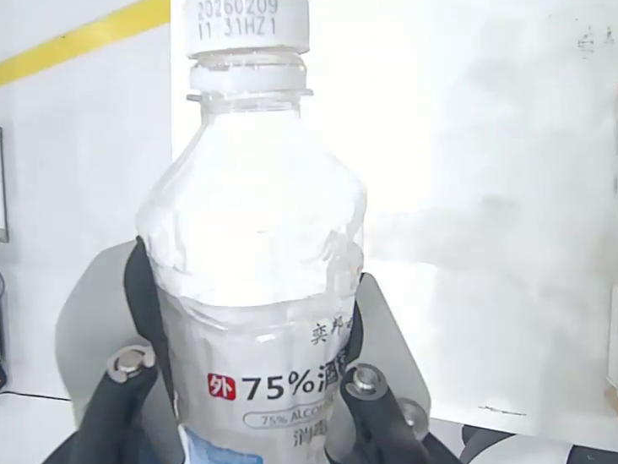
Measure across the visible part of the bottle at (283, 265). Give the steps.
Physical span ≈ 5.3 cm
Edge pixels: (150, 259), (361, 269)
Span in the image = √((361 - 150)² + (269 - 259)²) = 211 px
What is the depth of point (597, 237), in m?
0.294
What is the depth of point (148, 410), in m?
0.092
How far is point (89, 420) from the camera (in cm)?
8.2
